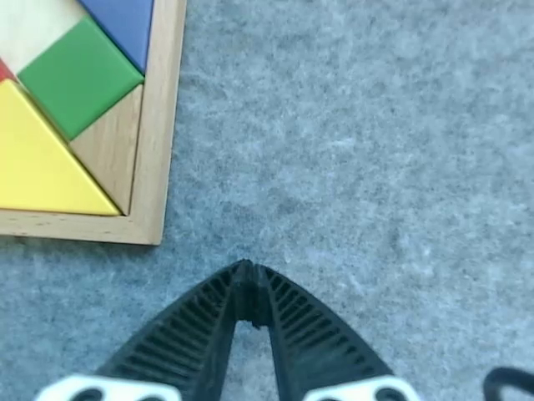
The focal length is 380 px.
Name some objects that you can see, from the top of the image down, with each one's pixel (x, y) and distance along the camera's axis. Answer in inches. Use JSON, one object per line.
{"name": "blue block", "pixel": [127, 22], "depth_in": 5.5}
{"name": "red block", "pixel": [5, 73], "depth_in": 5.6}
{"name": "green square block", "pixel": [78, 78], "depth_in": 5.4}
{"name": "wooden puzzle tray", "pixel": [88, 88], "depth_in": 5.4}
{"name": "yellow triangle block", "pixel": [38, 171], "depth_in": 5.3}

